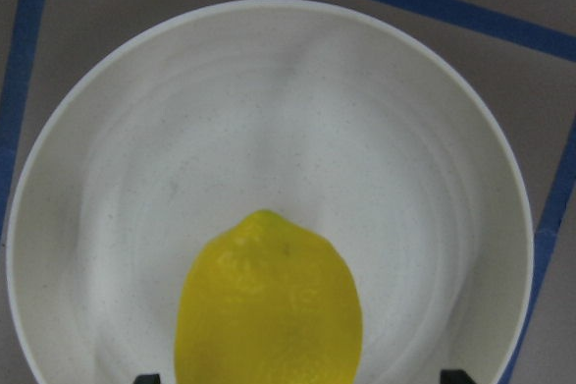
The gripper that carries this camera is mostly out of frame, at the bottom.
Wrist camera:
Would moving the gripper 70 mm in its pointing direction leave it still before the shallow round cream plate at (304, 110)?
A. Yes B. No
B. No
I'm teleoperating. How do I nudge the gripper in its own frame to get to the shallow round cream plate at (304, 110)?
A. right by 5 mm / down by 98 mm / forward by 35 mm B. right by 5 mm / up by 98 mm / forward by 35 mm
B. right by 5 mm / up by 98 mm / forward by 35 mm
